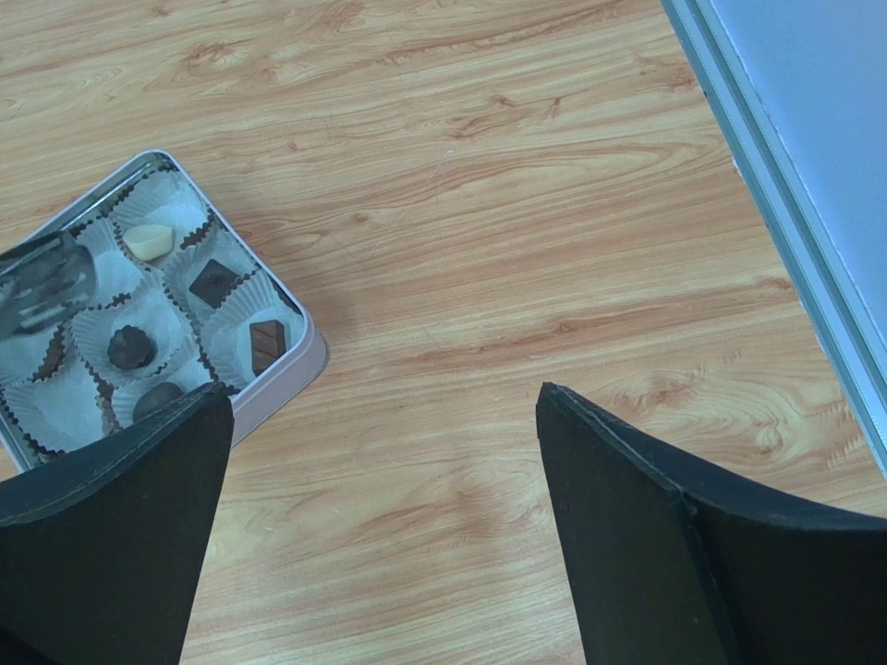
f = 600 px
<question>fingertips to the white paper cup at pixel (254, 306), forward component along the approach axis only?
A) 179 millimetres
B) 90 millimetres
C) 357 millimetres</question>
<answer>A</answer>
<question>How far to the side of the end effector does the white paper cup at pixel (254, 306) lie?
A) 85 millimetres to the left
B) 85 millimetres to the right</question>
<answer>A</answer>
